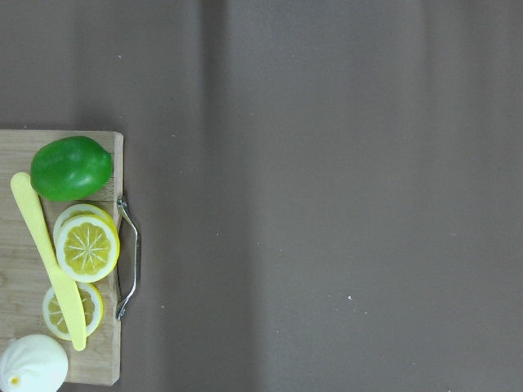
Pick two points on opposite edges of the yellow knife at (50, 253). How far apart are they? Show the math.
Physical size ≈ 16.9 cm
Edge pixels: (18, 173), (86, 344)
Apparent size = √((86 - 18)² + (344 - 173)²) = 184 px
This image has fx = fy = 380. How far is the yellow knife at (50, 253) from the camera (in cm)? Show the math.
Distance from the camera = focal length · physical size / apparent size = 380 · 16.9 / 184 = 34.9 cm
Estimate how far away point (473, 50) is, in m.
0.331
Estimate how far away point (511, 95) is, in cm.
32.9
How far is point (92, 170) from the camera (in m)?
0.310
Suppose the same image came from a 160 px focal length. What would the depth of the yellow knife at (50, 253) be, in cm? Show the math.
Distance from the camera = focal length · physical size / apparent size = 160 · 16.9 / 184 = 14.7 cm
